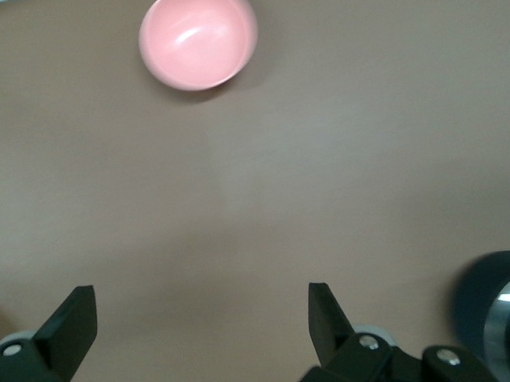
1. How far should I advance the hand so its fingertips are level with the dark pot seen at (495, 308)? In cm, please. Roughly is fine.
19 cm
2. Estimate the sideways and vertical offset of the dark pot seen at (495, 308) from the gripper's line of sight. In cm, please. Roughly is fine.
29 cm to the right, 12 cm down
